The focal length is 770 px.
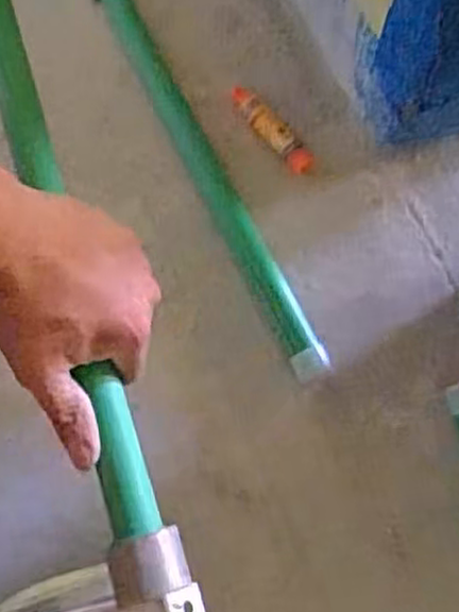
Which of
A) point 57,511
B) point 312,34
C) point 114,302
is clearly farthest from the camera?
point 312,34

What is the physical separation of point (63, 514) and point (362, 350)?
0.26 meters

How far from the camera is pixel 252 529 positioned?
59.2cm

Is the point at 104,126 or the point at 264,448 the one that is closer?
the point at 264,448

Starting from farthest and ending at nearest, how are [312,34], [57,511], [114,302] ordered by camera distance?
[312,34] → [57,511] → [114,302]

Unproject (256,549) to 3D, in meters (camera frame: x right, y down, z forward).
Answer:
(0.019, 0.179, 0.586)

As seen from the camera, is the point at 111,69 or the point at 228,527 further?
the point at 111,69

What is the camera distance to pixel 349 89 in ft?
2.10

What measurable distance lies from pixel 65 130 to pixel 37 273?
1.138ft

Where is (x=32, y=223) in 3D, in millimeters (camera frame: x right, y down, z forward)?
(-96, -40, 368)

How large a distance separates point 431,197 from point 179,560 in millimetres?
384

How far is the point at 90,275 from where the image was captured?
0.38 metres

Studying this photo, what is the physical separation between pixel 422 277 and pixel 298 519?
0.694ft

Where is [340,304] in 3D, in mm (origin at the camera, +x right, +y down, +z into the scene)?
(89, -2, 632)

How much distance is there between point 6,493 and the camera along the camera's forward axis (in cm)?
58.8

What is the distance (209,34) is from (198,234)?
227mm

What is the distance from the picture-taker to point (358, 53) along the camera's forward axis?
0.60 metres

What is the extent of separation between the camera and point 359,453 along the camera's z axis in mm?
604

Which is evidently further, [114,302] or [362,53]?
[362,53]

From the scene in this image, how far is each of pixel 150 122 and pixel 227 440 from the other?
0.29 metres

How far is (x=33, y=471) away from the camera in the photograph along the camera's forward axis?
1.930 feet

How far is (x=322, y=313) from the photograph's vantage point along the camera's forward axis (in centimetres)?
63.2

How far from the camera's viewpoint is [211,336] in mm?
622
